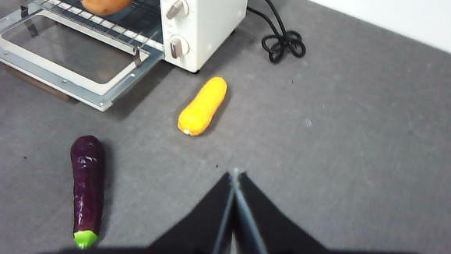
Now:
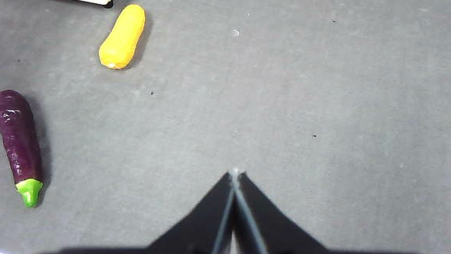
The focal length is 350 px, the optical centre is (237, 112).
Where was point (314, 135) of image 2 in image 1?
hidden
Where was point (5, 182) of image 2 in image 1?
[64, 225]
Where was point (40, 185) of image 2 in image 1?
[96, 238]
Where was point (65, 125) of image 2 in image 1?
[130, 180]
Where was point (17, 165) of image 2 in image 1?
[80, 214]
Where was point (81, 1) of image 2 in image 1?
[173, 65]
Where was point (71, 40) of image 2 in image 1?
[155, 97]
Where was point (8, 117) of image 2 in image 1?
[85, 164]
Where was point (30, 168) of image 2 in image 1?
[91, 220]
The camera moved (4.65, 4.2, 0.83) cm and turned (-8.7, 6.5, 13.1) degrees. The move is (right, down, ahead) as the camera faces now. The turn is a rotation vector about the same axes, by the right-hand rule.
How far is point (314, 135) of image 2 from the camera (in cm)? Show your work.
In image 1: hidden, so can't triangulate
Depth by eye ~ 50.2 cm
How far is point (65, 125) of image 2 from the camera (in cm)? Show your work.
In image 1: (130, 180)
Lens distortion: small
With the camera's turn undone = (130, 180) rotated by (8.7, -6.5, -13.1) degrees = (101, 155)
Shift in x = 101 - 65 = 36 px
Pixels from centre = 101 - 237 = -136 px
Depth = (focal length * move right - pixels from centre * move ahead) / shift = (350 * 4.65 - (-136) * 0.83) / 36 = (1627.5 - (-112.88)) / 36 = 1740.38 / 36 = 48.3 cm
